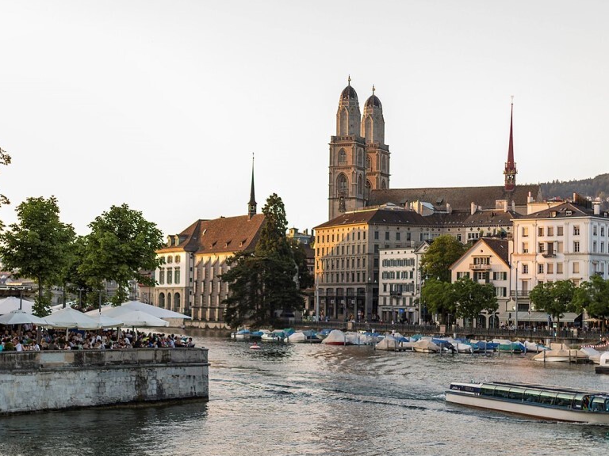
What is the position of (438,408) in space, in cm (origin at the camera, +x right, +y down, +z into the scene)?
(667, 900, 5365)

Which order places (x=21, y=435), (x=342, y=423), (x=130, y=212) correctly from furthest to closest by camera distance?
(x=130, y=212), (x=342, y=423), (x=21, y=435)

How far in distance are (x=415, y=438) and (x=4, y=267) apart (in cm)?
2210

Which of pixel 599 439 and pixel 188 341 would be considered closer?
pixel 599 439

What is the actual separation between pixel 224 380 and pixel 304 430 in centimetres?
2303

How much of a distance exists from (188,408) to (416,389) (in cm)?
1958

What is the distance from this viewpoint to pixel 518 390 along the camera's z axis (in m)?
53.3

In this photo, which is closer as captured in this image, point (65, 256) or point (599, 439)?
point (599, 439)

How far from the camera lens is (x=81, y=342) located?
1961 inches

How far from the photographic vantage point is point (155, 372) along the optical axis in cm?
4823

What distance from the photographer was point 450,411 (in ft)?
173

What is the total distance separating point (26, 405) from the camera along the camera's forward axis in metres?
42.4

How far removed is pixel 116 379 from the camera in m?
46.5

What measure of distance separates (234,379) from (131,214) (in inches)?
526

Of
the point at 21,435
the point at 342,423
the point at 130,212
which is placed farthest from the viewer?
the point at 130,212

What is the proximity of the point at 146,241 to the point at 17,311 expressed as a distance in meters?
12.8

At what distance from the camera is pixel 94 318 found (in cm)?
5048

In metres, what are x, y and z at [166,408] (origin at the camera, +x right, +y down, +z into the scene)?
(-6.16, 8.08, 48.14)

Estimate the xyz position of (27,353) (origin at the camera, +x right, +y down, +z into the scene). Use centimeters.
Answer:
(-1098, 498, 4249)

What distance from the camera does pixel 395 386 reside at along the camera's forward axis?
65269mm

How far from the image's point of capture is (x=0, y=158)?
147 feet

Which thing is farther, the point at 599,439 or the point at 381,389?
the point at 381,389

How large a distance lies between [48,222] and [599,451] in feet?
89.9
